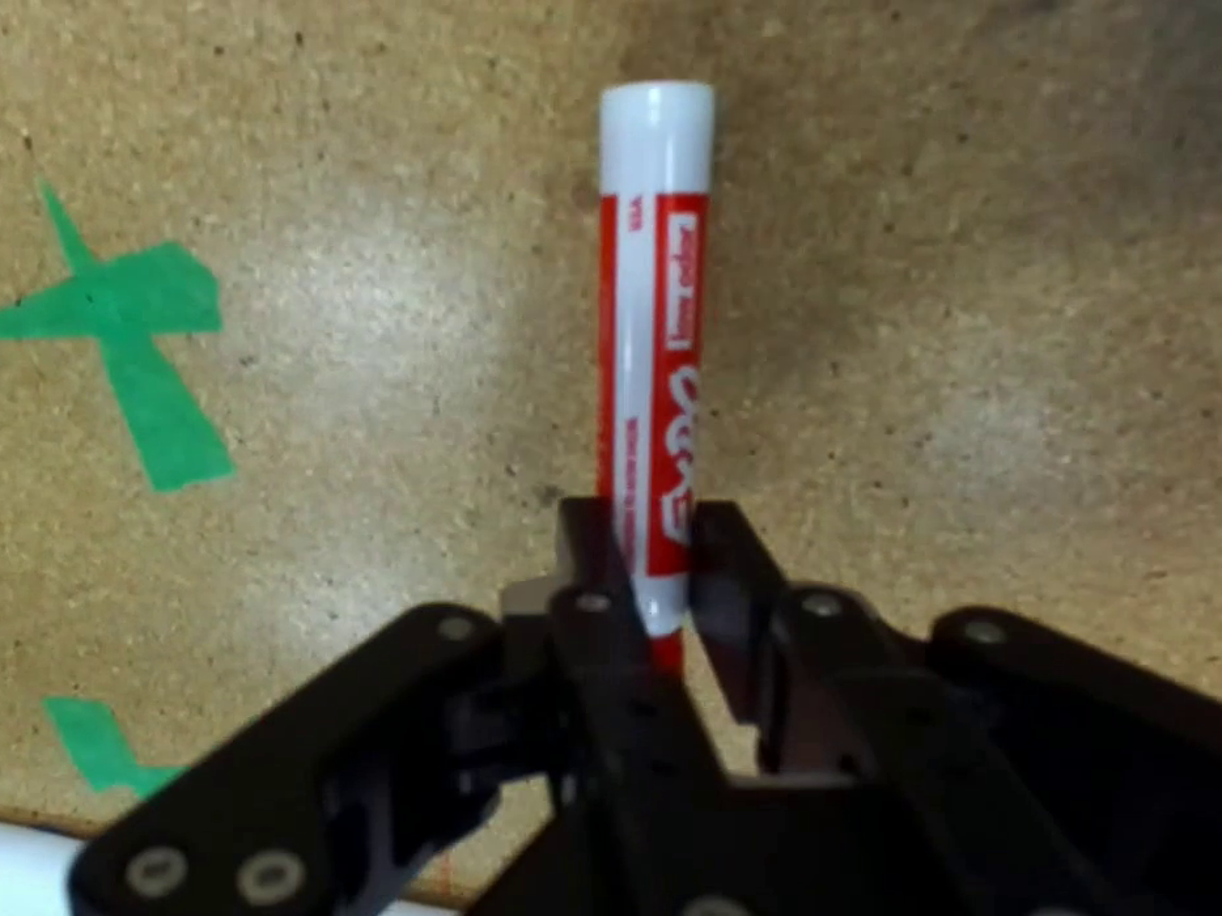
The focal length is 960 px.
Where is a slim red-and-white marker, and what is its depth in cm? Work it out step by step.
Position in the image: (654, 355)
Edges: (598, 374), (698, 375)
Apparent size = √((698 − 598)² + (375 − 374)²) = 100 px
True size ≈ 1.6 cm
Distance from the camera = focal length × true size / apparent size = 960 × 1.6 / 100 = 15.4 cm
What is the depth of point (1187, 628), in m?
0.209
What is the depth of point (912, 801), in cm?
8.5
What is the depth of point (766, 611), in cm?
13.4
